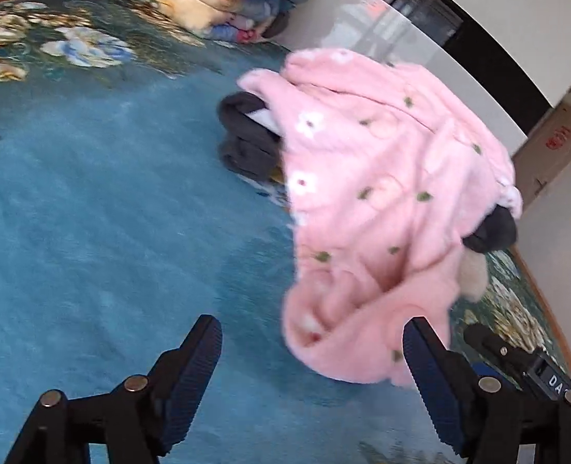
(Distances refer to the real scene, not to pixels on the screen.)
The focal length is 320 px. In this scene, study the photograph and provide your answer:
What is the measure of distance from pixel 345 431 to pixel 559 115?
4.16 meters

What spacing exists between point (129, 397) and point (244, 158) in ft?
1.17

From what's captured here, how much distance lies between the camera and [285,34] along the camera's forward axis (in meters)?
1.57

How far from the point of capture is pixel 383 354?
0.744 feet

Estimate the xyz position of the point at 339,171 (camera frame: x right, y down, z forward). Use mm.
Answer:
(62, -71, 361)

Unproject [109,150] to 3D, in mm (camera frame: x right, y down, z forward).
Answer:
(-185, -84, 289)

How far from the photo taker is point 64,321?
6.23 inches

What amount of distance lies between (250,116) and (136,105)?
165 millimetres

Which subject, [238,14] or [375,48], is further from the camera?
[375,48]

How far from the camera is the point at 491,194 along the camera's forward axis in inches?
12.99

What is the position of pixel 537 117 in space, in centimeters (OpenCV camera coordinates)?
(161.2, -75.3, 148.1)

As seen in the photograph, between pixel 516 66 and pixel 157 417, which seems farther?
pixel 516 66

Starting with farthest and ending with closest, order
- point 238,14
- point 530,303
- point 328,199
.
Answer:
1. point 530,303
2. point 238,14
3. point 328,199

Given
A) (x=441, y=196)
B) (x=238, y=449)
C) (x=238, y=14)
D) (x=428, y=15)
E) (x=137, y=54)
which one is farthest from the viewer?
(x=428, y=15)

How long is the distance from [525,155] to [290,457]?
397.0 cm

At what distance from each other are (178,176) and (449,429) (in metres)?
0.33

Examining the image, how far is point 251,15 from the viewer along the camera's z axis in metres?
0.89

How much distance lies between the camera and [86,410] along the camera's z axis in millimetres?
62

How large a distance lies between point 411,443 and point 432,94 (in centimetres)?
40.9

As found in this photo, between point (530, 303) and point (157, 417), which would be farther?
point (530, 303)

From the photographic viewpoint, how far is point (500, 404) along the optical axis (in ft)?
0.19

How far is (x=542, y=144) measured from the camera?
2642mm

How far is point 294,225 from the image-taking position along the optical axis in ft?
1.31
